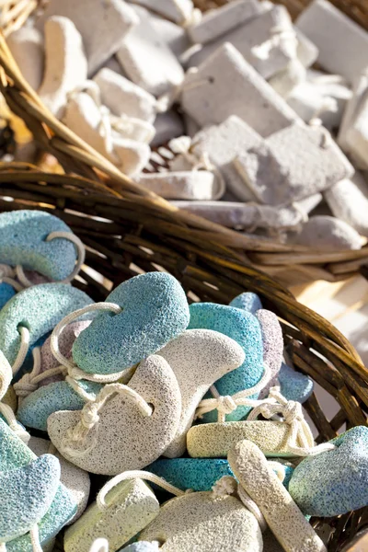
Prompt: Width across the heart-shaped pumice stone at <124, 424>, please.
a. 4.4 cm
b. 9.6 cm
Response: a

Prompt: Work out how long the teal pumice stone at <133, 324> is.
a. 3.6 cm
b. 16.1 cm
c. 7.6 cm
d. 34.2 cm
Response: c

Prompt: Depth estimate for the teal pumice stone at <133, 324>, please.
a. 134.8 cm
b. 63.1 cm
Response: b

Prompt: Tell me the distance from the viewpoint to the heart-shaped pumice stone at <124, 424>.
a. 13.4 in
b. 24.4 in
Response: b

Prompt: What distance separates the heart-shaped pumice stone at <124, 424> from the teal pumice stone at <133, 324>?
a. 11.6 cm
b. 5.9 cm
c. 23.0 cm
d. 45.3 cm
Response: b

